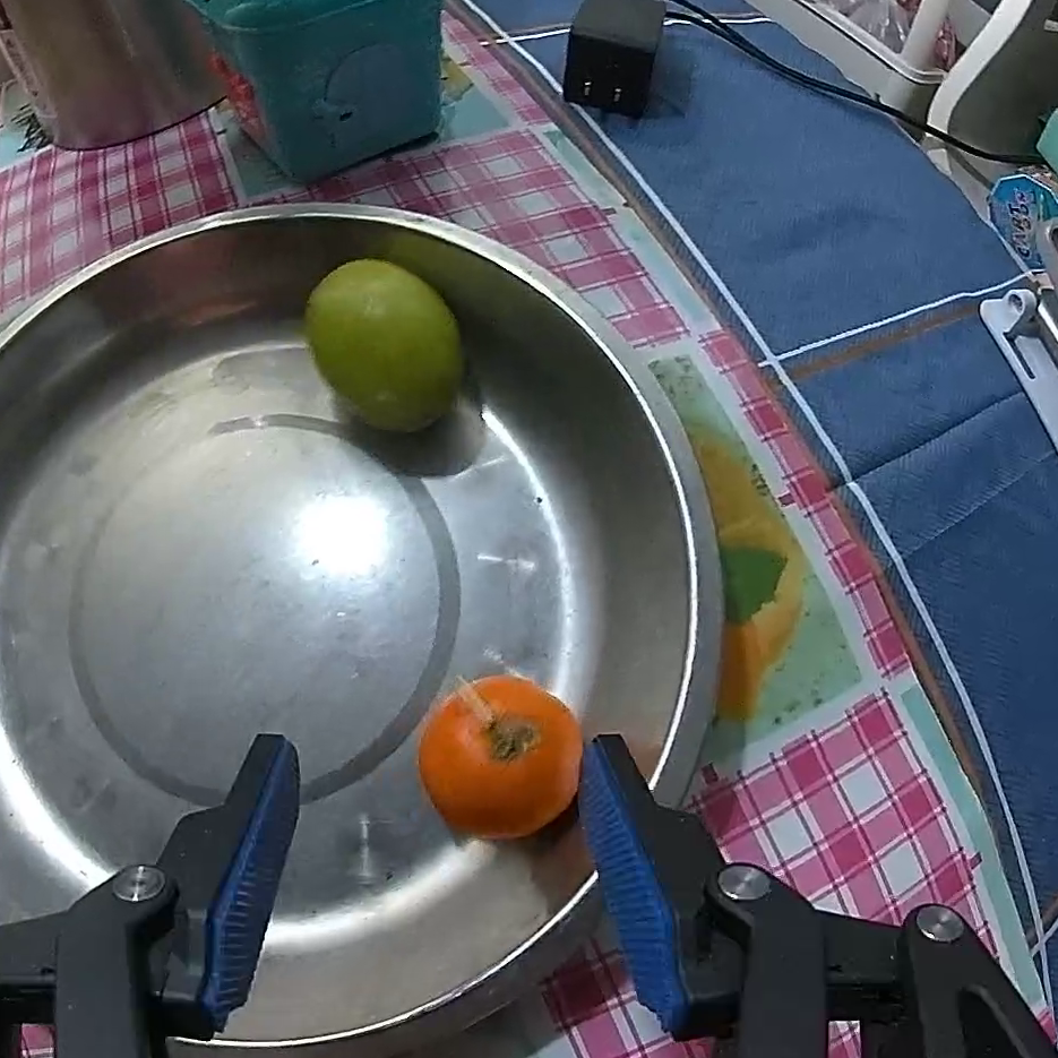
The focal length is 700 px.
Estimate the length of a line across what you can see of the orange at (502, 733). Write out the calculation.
Actual span ≈ 3.6 cm
Edge pixels: (488, 838), (510, 675)
Span in pixels = √((510 − 488)² + (838 − 675)²) = 164 px
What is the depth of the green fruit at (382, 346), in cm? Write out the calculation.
Actual span ≈ 3.7 cm
Edge pixels: (330, 384), (444, 302)
Span in pixels = √((444 − 330)² + (384 − 302)²) = 140 px
Depth = focal length × actual span / span in pixels = 700 × 3.7 / 140 = 18.5 cm
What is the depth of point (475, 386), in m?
0.194
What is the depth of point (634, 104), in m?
0.236
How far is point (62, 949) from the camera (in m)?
0.060
